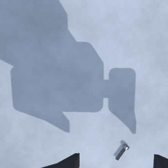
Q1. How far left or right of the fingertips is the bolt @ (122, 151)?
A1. Right: 0.8 centimeters

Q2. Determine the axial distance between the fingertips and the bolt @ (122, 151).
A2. 2.9 centimeters

